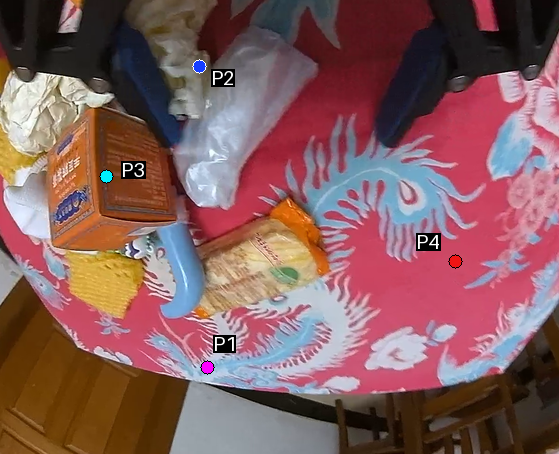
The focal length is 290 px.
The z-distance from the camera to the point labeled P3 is 8.9 cm.
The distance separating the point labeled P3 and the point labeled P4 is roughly 19.2 cm.
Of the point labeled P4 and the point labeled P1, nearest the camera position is the point labeled P4.
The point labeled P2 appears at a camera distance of 9.4 cm.
